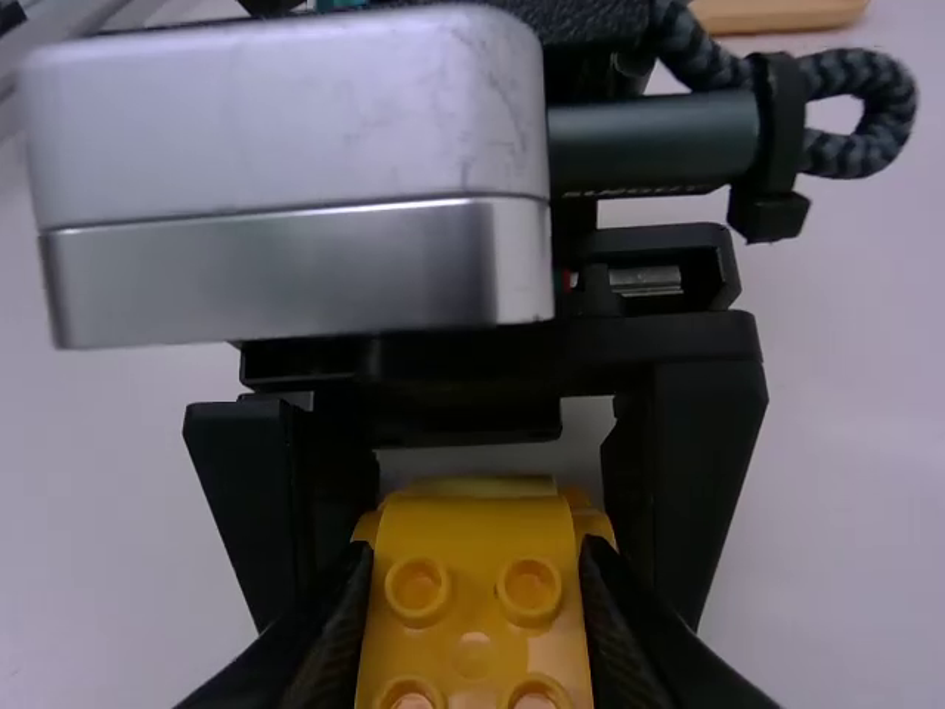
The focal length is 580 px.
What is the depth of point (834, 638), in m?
0.128
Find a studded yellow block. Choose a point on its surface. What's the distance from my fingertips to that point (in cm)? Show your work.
Where the fingertips would meet: at (478, 573), depth ≈ 9.5 cm
Studded yellow block: at (474, 613), depth ≈ 8.5 cm
Ahead = object depth − fingertip depth = 8.5 − 9.5 = -1.0 cm
Right of the fingertips ≈ -0.1 cm
Down from the fingertips ≈ 0.2 cm
Distance = √(ahead² + right² + down²) = √((-1.0)² + (-0.1)² + 0.2²) = 1.0 cm
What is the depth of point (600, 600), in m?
0.079
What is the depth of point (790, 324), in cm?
19.3
